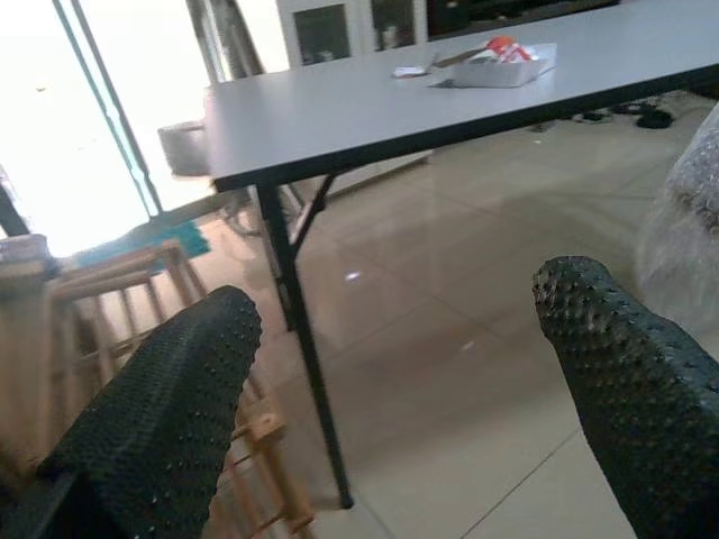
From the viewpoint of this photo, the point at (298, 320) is 63.6 centimeters away.
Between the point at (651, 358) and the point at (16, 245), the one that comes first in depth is the point at (651, 358).
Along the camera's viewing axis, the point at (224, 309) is 8.6 centimeters out.
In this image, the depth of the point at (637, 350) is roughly 6.8 centimeters.
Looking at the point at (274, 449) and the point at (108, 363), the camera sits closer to the point at (274, 449).
